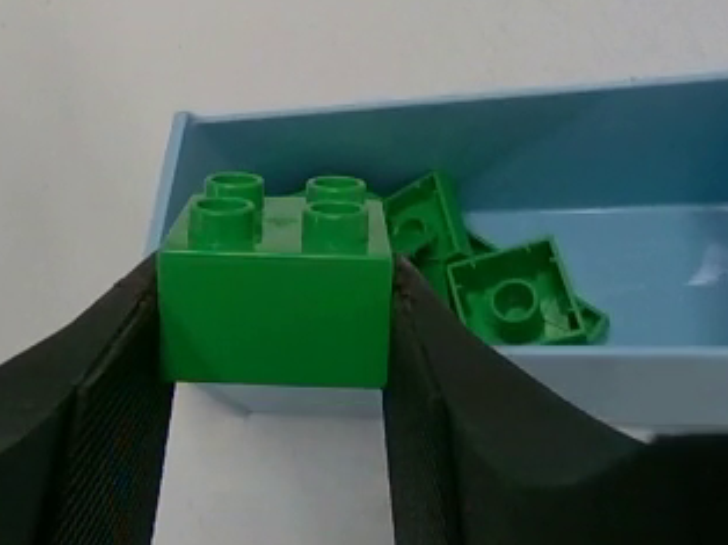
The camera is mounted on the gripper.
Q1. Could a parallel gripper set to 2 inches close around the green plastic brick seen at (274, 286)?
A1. Yes

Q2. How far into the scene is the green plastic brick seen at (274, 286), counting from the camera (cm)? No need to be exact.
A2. About 12 centimeters.

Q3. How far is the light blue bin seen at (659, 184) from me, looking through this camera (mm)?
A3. It's roughly 275 millimeters from the lens.

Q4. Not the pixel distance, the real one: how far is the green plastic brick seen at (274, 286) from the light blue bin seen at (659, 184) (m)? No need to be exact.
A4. Around 0.19 meters.

